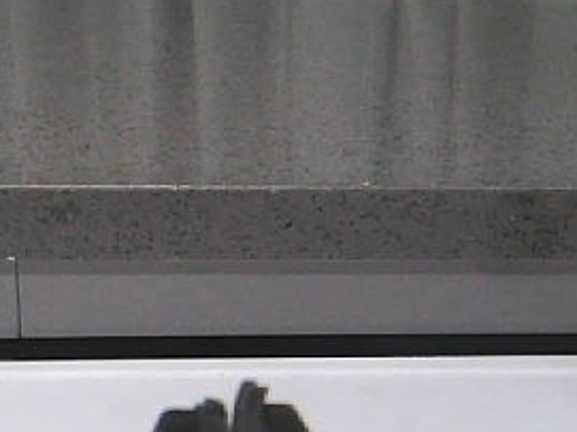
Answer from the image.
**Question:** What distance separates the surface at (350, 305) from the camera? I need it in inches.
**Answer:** About 21.6 in

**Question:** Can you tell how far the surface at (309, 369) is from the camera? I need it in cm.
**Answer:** About 53.6 cm

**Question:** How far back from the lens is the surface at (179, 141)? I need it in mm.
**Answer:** About 575 mm

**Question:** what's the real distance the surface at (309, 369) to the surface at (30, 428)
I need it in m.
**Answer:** About 0.146 m

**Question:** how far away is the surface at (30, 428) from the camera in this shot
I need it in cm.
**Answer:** About 46.9 cm

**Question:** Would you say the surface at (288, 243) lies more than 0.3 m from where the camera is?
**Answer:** Yes

